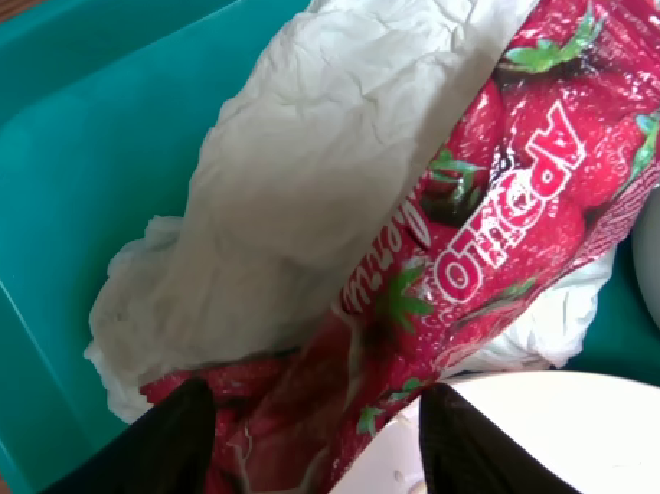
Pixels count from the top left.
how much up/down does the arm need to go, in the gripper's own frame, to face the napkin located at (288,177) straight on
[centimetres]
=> 4.0 cm up
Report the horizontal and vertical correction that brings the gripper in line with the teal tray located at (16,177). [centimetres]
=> 8.4 cm to the left / 3.0 cm up
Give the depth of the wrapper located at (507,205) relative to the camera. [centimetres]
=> 7.4 cm
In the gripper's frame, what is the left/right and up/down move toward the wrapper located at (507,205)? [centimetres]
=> 3.1 cm to the right / 4.4 cm up
